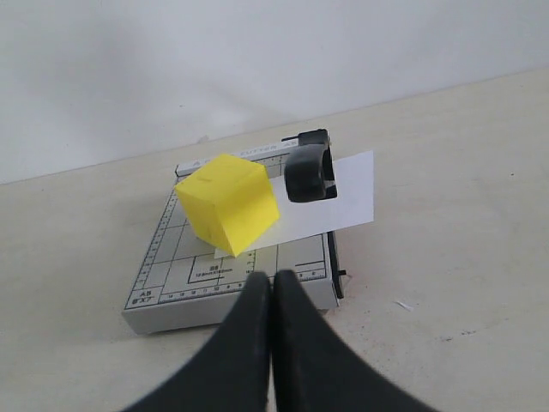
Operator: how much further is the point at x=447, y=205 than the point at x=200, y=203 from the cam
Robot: 57 mm
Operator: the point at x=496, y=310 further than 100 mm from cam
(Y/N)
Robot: Y
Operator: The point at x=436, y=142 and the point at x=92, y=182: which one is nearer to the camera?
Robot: the point at x=436, y=142
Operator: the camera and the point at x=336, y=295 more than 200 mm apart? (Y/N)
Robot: Y
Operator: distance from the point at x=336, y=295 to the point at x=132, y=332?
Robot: 192 mm
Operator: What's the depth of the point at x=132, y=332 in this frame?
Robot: 389 mm
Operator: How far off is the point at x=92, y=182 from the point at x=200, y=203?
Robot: 394 mm
